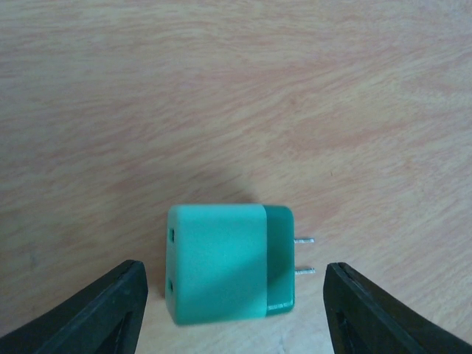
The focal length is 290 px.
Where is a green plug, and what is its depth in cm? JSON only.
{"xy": [221, 269], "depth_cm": 9.7}
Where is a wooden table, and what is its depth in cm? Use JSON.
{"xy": [236, 88], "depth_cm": 13.6}
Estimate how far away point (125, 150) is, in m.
0.114
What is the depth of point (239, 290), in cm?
9.8
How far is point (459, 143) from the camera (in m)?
0.200
